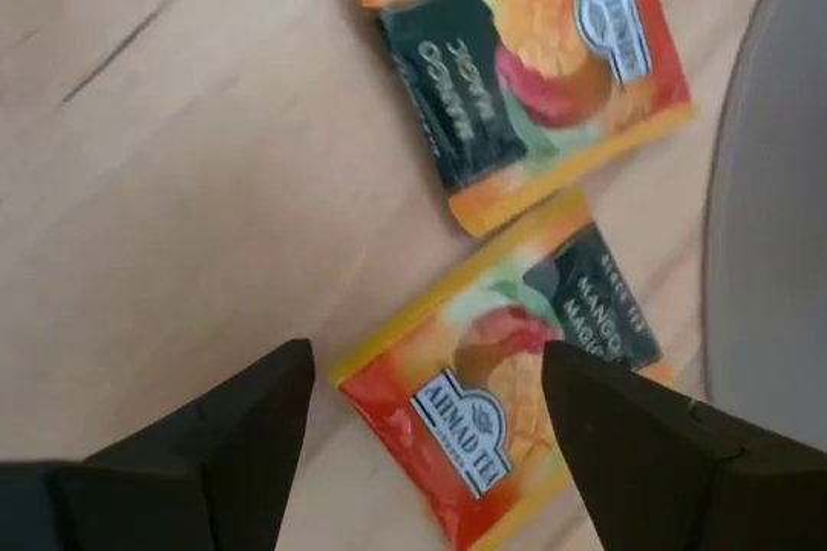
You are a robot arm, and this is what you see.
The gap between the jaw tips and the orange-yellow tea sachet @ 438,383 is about 0.7 centimeters.
